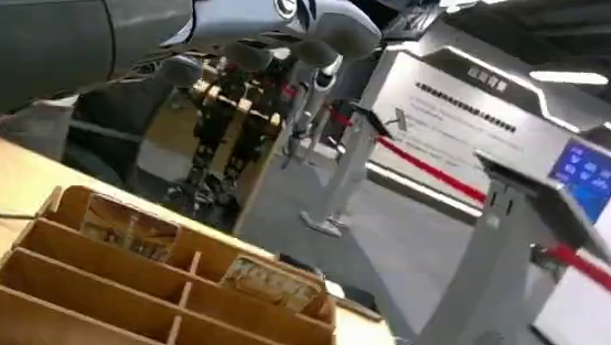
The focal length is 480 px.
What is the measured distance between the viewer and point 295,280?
29.0 cm

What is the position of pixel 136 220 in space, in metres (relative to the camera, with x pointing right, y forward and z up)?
(-0.096, 0.263, -0.028)

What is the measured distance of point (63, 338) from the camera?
0.232 metres

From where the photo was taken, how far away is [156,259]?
279mm

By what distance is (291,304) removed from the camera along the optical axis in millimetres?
301

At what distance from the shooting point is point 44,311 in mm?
226

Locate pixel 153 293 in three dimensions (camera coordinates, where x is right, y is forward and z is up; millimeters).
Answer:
(-92, 283, -74)

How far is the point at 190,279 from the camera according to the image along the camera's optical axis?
0.283m

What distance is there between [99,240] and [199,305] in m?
0.072

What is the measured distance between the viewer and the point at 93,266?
27.3cm

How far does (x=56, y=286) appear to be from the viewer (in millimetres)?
248

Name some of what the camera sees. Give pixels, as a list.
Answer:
- kiosk screen [586,173]
